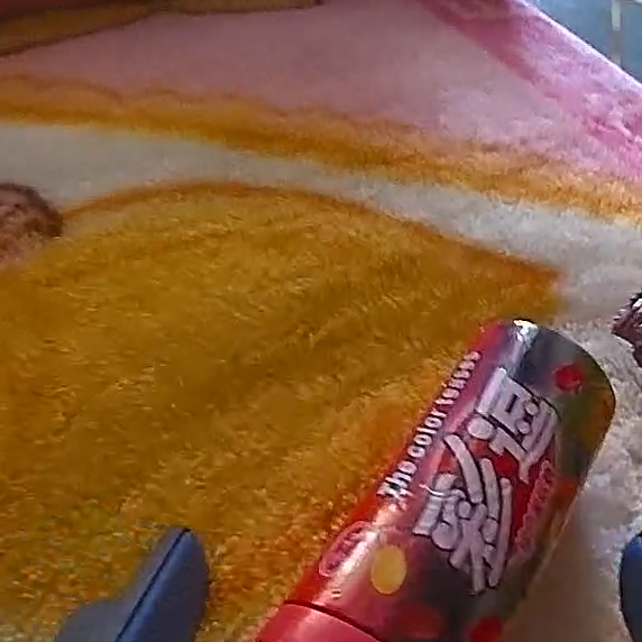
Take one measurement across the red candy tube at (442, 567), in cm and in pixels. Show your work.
Real size ≈ 3.0 cm
Edges: (358, 505), (510, 617)
Size in the image = √((510 - 358)² + (617 - 505)²) = 189 px
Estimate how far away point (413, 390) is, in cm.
15.5
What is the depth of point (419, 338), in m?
0.165
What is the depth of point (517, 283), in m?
0.187
